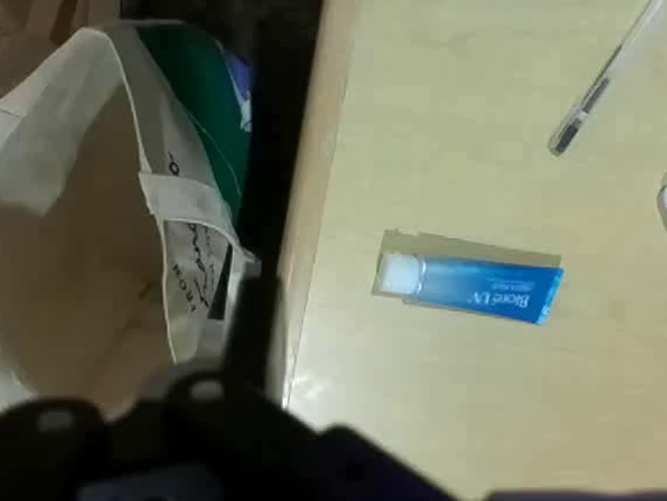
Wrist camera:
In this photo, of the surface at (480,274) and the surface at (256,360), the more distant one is the surface at (480,274).
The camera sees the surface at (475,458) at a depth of 75.6 cm.
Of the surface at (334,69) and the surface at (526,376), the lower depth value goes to the surface at (334,69).
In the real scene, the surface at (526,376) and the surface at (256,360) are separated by 63.8 cm, point to point.
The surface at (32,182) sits 80.5 cm from the camera.
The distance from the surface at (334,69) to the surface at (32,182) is 34.1 cm.
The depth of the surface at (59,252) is 84.6 cm.
